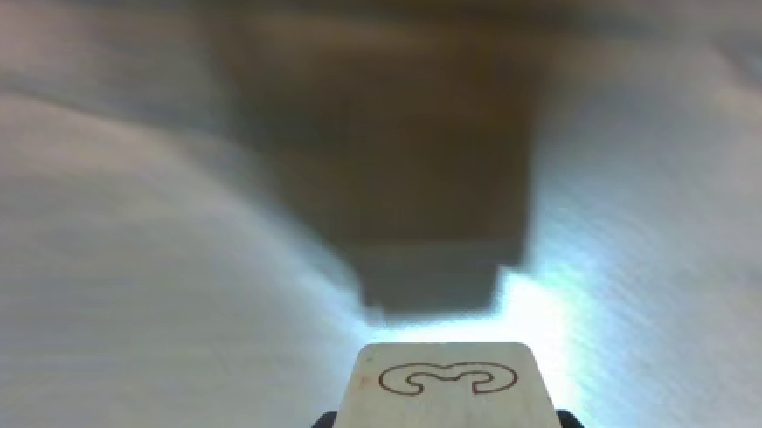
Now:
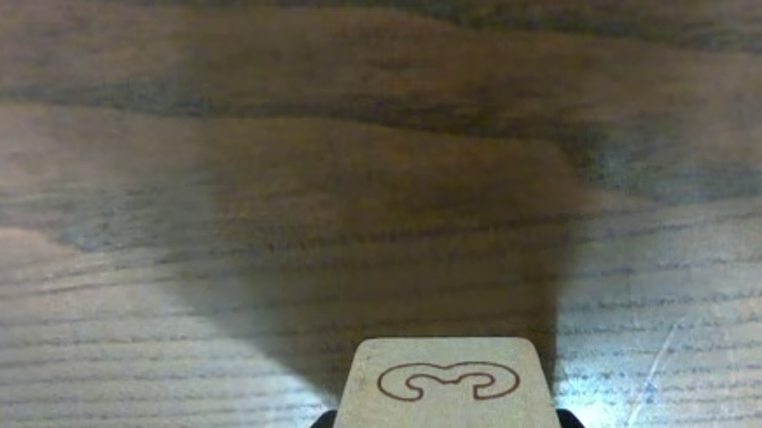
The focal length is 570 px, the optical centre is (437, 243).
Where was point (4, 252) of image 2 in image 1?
[165, 150]
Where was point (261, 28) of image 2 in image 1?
out of view
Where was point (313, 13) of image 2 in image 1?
out of view
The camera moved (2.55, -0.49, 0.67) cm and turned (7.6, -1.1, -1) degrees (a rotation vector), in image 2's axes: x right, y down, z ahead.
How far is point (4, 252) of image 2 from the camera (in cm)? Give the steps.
In image 1: (165, 150)
Lens distortion: small
With the camera's turn undone = (165, 150) rotated by (-7.6, 1.1, 1) degrees = (183, 222)
Shift in x = 183 - 4 = 179 px
Pixels from centre = 183 - 437 = -254 px
Depth = (focal length × move right - pixels from centre × move ahead) / shift = (570 × 2.55 - (-254) × 0.67) / 179 = (1453.5 - (-170.18)) / 179 = 1623.68 / 179 = 9.1 cm
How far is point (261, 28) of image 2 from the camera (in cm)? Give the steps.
In image 1: out of view, so can't triangulate
Depth by eye ≈ 7.5 cm
